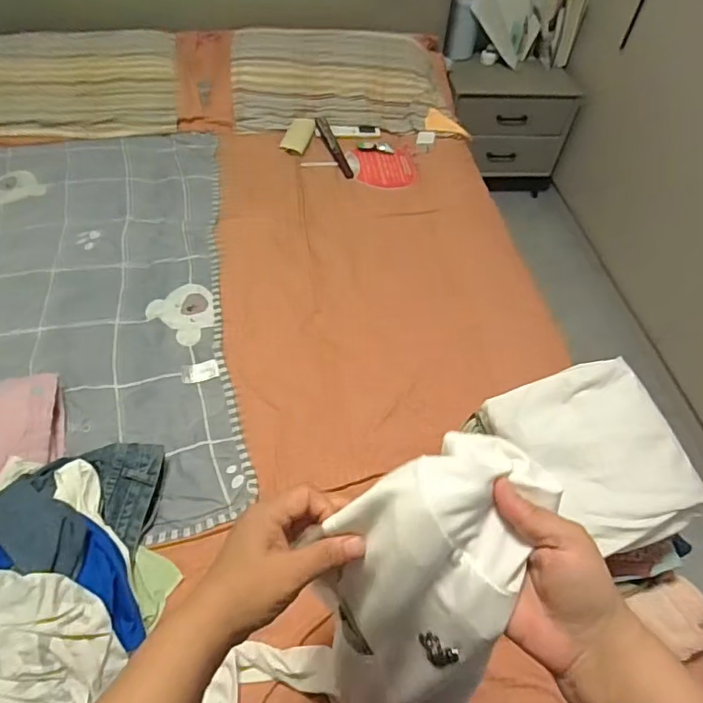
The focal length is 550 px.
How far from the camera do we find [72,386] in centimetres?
102.7

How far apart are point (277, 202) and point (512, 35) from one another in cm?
152.8

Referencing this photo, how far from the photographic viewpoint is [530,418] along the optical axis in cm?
80.7

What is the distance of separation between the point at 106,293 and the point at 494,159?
186.1cm

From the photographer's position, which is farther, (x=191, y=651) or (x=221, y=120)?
(x=221, y=120)

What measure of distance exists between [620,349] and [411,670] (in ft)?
5.85

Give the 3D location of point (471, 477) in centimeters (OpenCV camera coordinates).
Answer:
(7.4, 7.8, 34.1)

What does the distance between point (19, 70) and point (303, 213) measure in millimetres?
1033

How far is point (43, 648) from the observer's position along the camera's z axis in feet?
1.99

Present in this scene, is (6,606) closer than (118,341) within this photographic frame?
Yes

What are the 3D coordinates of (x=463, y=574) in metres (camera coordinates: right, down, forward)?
(0.071, 0.142, 0.350)

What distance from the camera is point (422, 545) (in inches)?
13.45

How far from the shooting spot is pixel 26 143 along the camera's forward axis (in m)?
1.54

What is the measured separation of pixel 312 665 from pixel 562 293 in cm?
189.2

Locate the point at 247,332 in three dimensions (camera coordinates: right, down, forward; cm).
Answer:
(-21.5, -4.0, 114.2)

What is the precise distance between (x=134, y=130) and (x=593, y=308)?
1712 millimetres

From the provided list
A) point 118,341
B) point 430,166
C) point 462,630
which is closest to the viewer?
point 462,630

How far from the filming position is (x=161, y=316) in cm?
114.4

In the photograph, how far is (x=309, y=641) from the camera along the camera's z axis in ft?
2.58

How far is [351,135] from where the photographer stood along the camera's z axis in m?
1.69

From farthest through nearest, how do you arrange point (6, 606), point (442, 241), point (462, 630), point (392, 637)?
point (442, 241), point (6, 606), point (392, 637), point (462, 630)

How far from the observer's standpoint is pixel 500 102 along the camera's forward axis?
2.32 metres

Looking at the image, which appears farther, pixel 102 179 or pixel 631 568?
pixel 102 179
